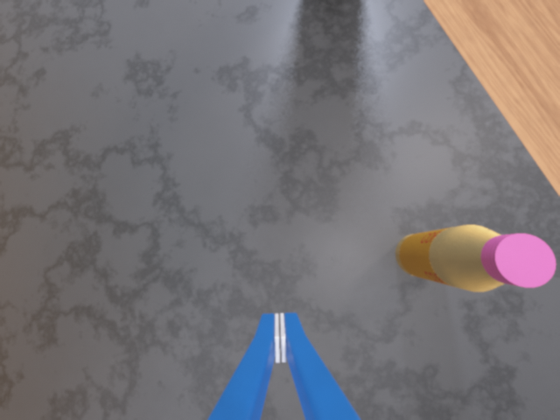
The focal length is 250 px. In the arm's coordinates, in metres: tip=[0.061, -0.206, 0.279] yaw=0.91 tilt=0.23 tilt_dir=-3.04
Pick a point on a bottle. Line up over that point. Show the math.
Bottle: at (476, 258)
Spot straight below the gripper: (301, 281)
Gap right in the image ≈ 0.124 m
Gap up in the image ≈ 0.029 m
Image right, in the arm's axes = (cos(yaw), sin(yaw)) = (cos(0.91), sin(0.91)) = (0.614, 0.790)
Image up, in the arm's axes = (-sin(yaw), cos(yaw)) = (-0.790, 0.614)
Move = gap right * image right + gap up * image up = 0.124 * (0.614, 0.790) + 0.029 * (-0.790, 0.614) = (0.053, 0.116) m
Target = tip + move = (0.061, -0.206) + (0.053, 0.116) = (0.114, -0.090) m
Length of the move = sqrt(0.053^2 + 0.116^2) = 0.128 m
Lined up already (within 0.02 m)? 0.128 >= 0.02, so no
